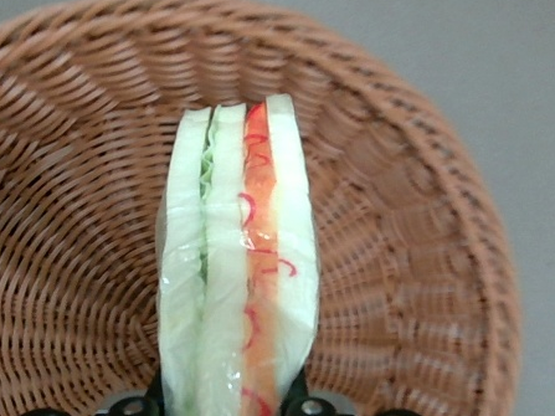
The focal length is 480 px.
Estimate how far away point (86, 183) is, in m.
0.224
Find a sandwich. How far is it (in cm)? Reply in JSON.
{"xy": [239, 298], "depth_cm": 13.8}
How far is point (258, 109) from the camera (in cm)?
17.6
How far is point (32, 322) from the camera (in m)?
0.229
